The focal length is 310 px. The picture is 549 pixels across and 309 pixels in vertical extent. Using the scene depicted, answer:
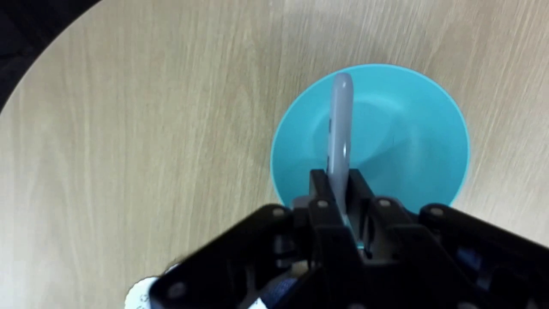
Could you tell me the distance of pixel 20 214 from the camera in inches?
14.75

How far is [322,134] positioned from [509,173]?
20.3 cm

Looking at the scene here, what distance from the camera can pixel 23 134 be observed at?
0.345 meters

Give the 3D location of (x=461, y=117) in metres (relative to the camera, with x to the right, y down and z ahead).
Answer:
(0.152, -0.031, 0.260)

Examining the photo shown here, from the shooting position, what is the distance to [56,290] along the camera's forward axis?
1.331 ft

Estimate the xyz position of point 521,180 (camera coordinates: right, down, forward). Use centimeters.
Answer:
(26.0, 2.7, 33.5)

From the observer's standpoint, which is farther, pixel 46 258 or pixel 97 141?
pixel 46 258

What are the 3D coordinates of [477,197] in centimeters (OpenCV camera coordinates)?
(21.7, 4.5, 34.1)

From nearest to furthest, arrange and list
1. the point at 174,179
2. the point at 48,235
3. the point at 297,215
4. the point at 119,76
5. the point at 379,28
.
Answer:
the point at 297,215, the point at 379,28, the point at 119,76, the point at 174,179, the point at 48,235

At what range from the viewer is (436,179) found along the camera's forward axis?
299 millimetres

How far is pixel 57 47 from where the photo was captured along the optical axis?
1.043ft

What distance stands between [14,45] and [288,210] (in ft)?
4.475

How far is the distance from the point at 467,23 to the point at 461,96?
6.7cm

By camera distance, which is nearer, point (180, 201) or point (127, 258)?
point (180, 201)

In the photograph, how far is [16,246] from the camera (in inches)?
15.30

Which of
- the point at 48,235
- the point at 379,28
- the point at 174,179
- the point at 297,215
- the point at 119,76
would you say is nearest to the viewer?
the point at 297,215

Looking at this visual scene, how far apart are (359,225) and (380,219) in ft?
0.083

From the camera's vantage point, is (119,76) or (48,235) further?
(48,235)

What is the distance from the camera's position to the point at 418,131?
1.038 ft

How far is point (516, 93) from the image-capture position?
309 millimetres

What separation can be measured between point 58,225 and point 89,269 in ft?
0.216

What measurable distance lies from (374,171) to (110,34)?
0.301 metres

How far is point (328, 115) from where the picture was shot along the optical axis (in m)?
0.313
